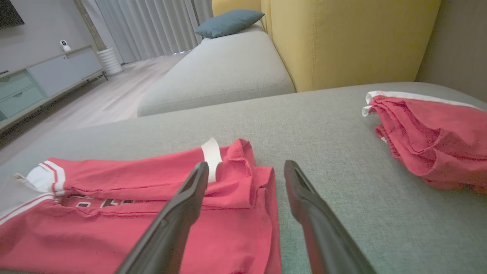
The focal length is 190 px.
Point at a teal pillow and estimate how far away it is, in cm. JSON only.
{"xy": [234, 21], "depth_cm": 146.6}
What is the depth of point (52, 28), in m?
2.254
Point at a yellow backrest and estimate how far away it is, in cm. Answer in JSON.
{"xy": [350, 42], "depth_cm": 43.8}
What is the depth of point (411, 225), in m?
0.161
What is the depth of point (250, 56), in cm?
79.3
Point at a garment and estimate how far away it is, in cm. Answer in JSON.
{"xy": [71, 232], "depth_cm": 19.4}
